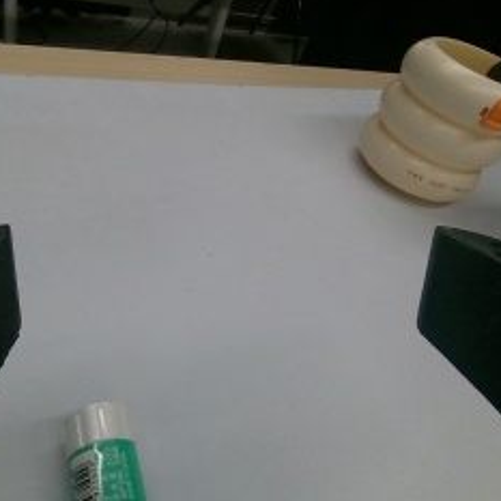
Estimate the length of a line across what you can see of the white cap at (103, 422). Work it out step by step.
Real size ≈ 2.2 cm
Endpoints: (66, 433), (126, 416)
Size in pixels = √((126 - 66)² + (433 - 416)²) = 62 px
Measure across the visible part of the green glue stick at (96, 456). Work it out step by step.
Real size ≈ 2.2 cm
Endpoints: (70, 461), (134, 449)
Size in pixels = √((134 - 70)² + (461 - 449)²) = 65 px
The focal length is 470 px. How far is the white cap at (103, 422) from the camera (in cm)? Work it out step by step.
Distance = focal length × real size / size in pixels = 470 × 2.2 / 62 = 16.7 cm
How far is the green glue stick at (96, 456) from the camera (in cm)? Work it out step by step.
Distance = focal length × real size / size in pixels = 470 × 2.2 / 65 = 15.9 cm
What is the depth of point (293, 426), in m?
0.212
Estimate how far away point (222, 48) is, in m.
2.022
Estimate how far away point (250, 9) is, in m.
2.052
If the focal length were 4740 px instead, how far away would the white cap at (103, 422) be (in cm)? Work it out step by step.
Distance = focal length × real size / size in pixels = 4740 × 2.2 / 62 = 168.2 cm
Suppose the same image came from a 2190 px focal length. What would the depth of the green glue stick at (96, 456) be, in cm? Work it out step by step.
Distance = focal length × real size / size in pixels = 2190 × 2.2 / 65 = 74.1 cm
